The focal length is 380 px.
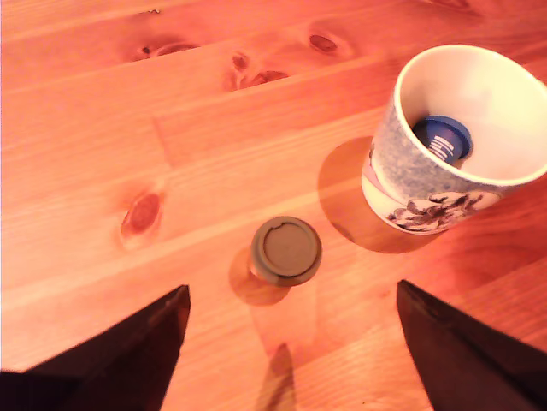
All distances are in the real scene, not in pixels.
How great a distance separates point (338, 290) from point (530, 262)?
0.412 ft

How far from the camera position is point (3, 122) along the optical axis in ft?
0.831

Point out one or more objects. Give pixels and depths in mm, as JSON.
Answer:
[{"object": "blue coffee capsule", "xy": [443, 139], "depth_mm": 232}, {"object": "cup", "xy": [410, 175], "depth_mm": 193}]

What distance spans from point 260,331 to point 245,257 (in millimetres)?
43

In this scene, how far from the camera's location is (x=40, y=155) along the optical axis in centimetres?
24.6

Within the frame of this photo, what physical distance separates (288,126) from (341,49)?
0.284ft

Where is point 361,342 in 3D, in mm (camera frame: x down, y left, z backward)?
(75, -48, -216)

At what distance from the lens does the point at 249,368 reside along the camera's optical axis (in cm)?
20.6

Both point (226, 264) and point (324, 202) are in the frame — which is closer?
point (226, 264)

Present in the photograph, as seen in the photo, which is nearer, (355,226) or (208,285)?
(208,285)

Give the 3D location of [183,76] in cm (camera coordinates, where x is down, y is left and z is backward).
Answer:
(-9.6, 6.7, -28.1)

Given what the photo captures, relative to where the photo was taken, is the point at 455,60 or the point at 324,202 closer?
the point at 455,60

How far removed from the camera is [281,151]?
0.861ft

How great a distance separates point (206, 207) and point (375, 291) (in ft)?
0.376

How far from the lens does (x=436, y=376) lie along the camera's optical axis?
10.0 centimetres

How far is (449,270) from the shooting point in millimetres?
238

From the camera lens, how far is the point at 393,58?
0.305m

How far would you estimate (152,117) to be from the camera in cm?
26.4
